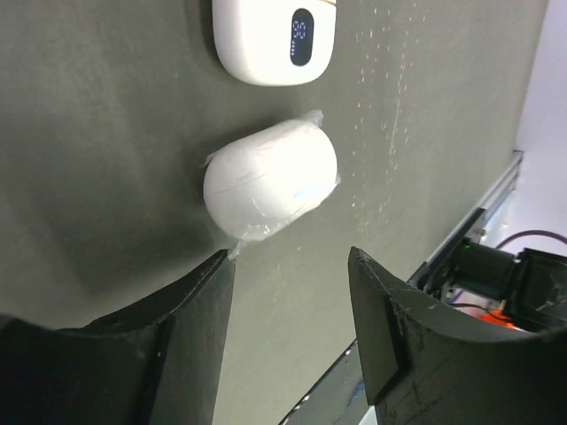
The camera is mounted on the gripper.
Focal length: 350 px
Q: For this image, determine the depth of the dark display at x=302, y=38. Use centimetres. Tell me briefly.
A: Around 12.3 cm.
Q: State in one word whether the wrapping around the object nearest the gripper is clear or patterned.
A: Clear
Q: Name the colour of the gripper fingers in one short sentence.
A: The gripper fingers are black.
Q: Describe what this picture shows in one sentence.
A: Two black gripper fingers reach towards a rounded white object in clear wrapping on a grey surface, with another white object with a small dark panel beside it.
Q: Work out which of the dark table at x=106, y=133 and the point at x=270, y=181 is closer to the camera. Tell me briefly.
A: That's the dark table.
